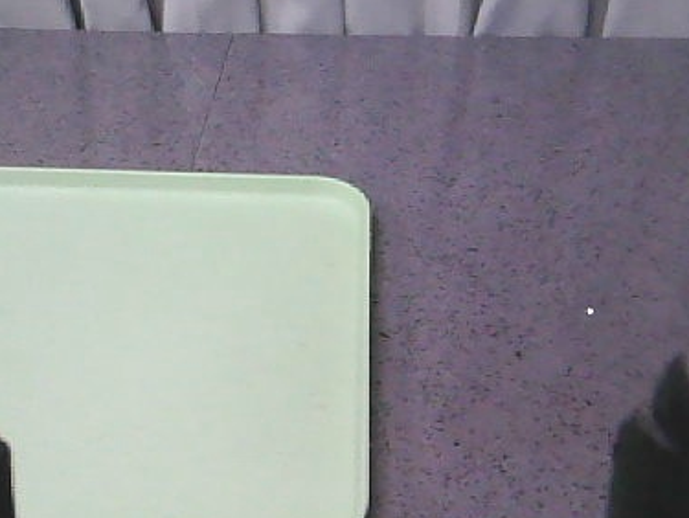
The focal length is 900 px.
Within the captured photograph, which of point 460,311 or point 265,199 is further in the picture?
point 265,199

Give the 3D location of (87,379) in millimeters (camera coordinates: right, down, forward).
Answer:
(-118, 55, 410)

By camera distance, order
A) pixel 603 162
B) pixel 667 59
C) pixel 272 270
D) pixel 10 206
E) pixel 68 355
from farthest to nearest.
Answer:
pixel 667 59 > pixel 603 162 > pixel 10 206 > pixel 272 270 > pixel 68 355

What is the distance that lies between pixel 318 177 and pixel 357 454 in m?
0.201

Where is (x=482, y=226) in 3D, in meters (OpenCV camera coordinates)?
(0.079, -0.018, 0.526)

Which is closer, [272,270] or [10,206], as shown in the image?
[272,270]

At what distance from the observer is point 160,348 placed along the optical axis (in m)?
0.432

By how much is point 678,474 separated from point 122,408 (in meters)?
0.334

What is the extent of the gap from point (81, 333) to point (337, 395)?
0.129 metres

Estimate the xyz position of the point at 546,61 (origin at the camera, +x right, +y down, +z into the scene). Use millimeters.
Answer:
(152, -149, 695)

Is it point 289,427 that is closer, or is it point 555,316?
point 289,427

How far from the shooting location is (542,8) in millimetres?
731

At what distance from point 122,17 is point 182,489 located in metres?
0.483

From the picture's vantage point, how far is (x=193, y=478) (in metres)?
0.375

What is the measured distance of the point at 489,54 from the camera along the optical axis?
70.5 cm

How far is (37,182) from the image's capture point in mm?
534

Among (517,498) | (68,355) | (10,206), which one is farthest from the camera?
(10,206)

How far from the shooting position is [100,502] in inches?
14.33

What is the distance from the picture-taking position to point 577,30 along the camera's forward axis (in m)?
0.743

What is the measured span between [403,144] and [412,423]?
0.791ft

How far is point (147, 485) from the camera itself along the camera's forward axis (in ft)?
1.216

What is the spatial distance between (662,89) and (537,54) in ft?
0.315

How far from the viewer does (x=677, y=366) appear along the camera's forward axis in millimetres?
440
